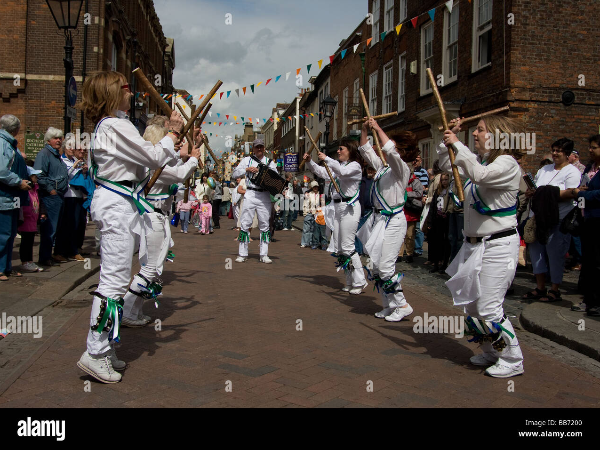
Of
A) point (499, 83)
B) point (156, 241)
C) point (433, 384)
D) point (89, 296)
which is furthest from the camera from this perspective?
point (499, 83)

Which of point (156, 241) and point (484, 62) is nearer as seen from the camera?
point (156, 241)

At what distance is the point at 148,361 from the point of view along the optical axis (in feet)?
13.9

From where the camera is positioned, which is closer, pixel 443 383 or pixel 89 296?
pixel 443 383

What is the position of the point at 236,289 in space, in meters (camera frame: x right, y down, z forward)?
(-0.91, 0.92, 7.44)

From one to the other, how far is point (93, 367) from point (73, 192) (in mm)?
6145

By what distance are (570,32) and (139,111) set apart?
13.2 meters

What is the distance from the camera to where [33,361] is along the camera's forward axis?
4.12 metres

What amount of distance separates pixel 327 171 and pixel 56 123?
16.9 metres

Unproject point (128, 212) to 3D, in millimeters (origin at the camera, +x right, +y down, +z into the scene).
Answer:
(-1257, -95, 3810)

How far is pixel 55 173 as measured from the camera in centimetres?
833

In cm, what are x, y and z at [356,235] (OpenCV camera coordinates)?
(75, 14, 690)

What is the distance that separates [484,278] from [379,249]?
71.3 inches

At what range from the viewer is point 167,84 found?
1958 inches

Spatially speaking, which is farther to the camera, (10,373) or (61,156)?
(61,156)

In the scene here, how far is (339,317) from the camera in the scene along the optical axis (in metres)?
5.94

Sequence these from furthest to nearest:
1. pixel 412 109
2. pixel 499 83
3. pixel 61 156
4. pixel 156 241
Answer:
pixel 412 109 → pixel 499 83 → pixel 61 156 → pixel 156 241

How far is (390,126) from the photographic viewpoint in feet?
71.0

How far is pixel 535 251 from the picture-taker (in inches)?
276

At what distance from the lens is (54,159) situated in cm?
833

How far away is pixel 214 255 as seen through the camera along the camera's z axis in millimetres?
11327

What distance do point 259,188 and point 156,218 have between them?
193 inches

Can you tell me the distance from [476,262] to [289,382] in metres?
1.73
